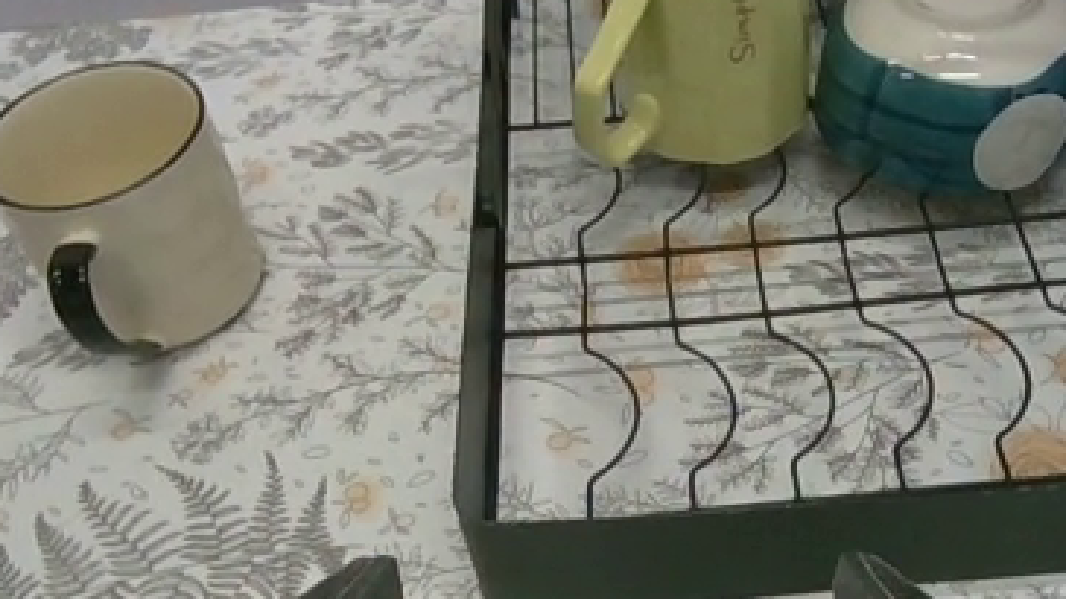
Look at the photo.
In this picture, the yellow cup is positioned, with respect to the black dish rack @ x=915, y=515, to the left.
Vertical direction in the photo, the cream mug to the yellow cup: up.
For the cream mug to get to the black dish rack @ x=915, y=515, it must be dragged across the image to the right.
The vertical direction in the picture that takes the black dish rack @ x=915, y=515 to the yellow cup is up.
